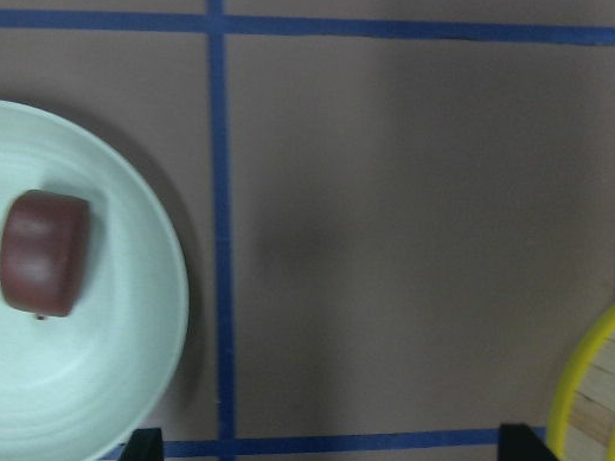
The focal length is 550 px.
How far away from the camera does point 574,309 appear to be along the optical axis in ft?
1.107

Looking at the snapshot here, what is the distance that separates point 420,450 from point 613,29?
27.5cm

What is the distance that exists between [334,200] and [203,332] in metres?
0.107

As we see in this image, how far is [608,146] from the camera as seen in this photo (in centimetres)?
33.4

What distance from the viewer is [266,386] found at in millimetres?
318

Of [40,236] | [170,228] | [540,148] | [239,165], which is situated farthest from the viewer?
[540,148]

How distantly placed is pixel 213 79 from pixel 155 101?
0.112 feet

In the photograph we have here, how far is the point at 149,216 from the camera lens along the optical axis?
286 millimetres

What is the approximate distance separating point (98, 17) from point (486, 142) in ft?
0.748

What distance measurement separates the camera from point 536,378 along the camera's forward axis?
1.108 feet

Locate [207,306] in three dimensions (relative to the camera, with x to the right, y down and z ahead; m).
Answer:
(-0.057, 0.043, 0.311)

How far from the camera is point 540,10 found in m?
0.323

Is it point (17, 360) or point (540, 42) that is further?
point (540, 42)

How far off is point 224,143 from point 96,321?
0.122 meters

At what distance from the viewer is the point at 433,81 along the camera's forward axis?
31.8 cm

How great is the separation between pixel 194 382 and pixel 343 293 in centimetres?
10.0

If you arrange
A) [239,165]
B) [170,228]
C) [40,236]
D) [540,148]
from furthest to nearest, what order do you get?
[540,148] → [239,165] → [170,228] → [40,236]

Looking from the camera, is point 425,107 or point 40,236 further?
point 425,107

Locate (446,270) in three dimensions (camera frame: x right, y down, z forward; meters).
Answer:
(0.082, 0.024, 0.327)

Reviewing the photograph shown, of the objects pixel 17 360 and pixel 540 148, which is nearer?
pixel 17 360

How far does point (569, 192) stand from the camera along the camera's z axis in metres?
0.333

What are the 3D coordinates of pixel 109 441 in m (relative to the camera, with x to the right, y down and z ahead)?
(-0.105, 0.112, 0.285)

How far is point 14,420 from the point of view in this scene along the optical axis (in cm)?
29.7
